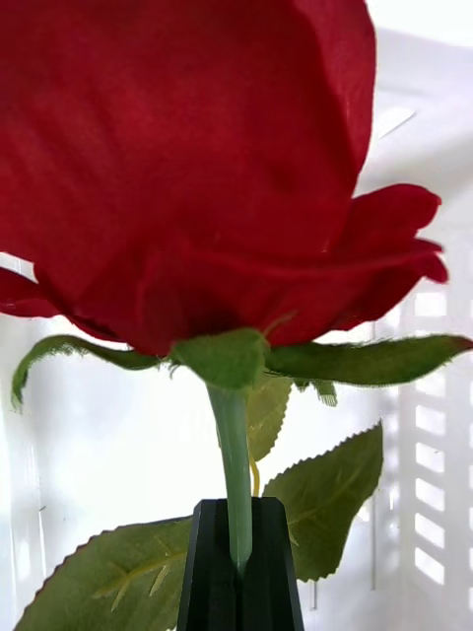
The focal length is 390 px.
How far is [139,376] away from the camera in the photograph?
217 millimetres

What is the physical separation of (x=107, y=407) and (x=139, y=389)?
19mm

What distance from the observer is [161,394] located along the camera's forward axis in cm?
22.1

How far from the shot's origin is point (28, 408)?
20.0cm

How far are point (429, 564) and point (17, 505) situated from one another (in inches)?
10.40

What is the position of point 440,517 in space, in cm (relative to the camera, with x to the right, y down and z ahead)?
(13.8, 13.2, 25.2)

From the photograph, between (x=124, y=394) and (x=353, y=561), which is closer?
(x=124, y=394)

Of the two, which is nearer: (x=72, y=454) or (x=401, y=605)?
(x=72, y=454)

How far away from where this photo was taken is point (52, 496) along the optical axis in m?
0.21

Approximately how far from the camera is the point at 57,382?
0.20 m

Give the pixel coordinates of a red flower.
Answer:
(186, 167)

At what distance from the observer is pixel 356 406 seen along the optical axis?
0.27 metres

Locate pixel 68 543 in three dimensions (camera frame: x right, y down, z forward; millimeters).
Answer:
(-89, 124, 210)

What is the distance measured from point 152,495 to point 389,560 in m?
0.18

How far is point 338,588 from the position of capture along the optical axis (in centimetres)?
26.2

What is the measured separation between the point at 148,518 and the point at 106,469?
0.125 feet

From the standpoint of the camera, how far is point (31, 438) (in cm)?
20.1
